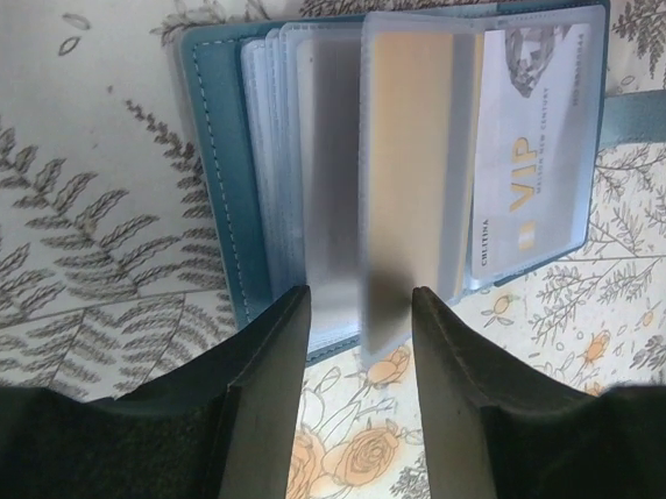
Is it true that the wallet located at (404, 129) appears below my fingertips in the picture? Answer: No
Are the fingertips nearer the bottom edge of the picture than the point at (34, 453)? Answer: No
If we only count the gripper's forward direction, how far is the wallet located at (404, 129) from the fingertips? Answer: 26 mm
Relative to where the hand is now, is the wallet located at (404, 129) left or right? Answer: Right
